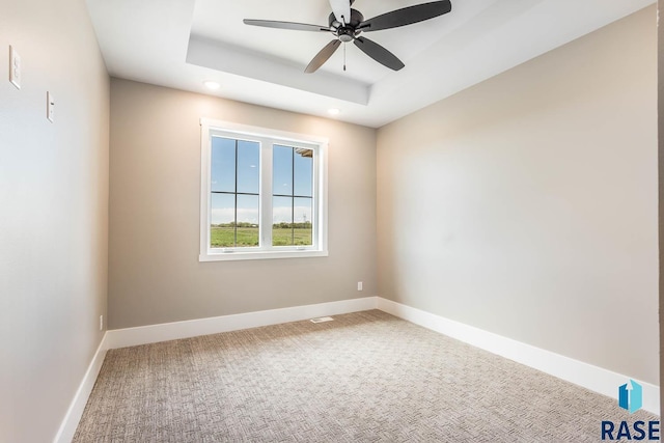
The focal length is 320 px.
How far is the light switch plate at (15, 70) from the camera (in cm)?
107.7
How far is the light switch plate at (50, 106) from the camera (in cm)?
144.5
